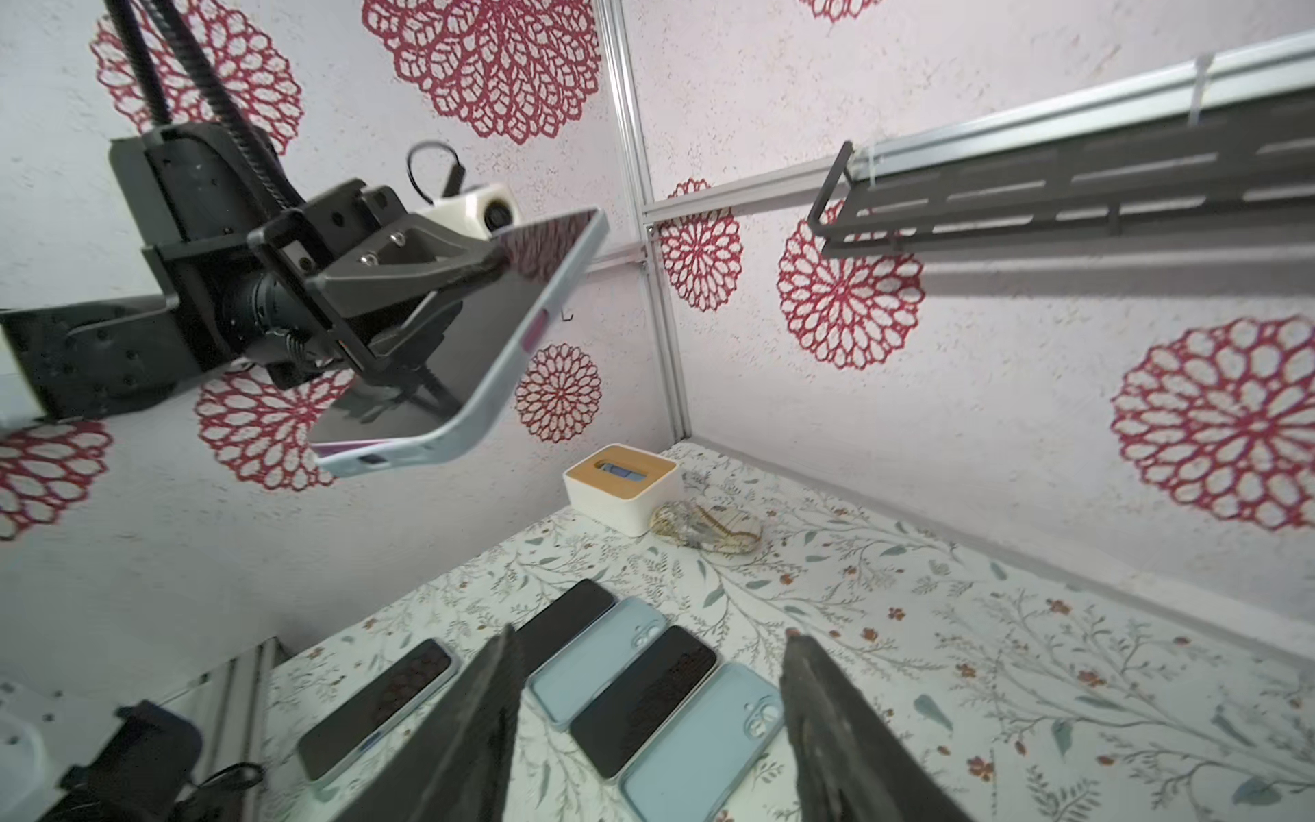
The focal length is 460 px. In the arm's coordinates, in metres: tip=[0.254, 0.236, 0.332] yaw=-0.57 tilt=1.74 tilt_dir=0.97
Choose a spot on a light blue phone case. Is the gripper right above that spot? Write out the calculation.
Light blue phone case: pixel (682, 777)
Going straight down, the gripper lands: below the image
Offset right in the image ≈ -0.034 m
Offset up in the image ≈ 0.196 m
Image right, in the arm's axes = (cos(yaw), sin(yaw)) = (cos(-0.57), sin(-0.57)) = (0.842, -0.540)
Image up, in the arm's axes = (-sin(yaw), cos(yaw)) = (0.540, 0.842)
Move = offset right · image right + offset up · image up = -0.034 · (0.842, -0.540) + 0.196 · (0.540, 0.842) = (0.077, 0.183) m
Target = tip + move = (0.254, 0.236) + (0.077, 0.183) = (0.331, 0.419) m
Length of the move = √(0.077² + 0.183²) = 0.199 m
Lined up (within 0.02 m)? 0.199 ≥ 0.02, so no
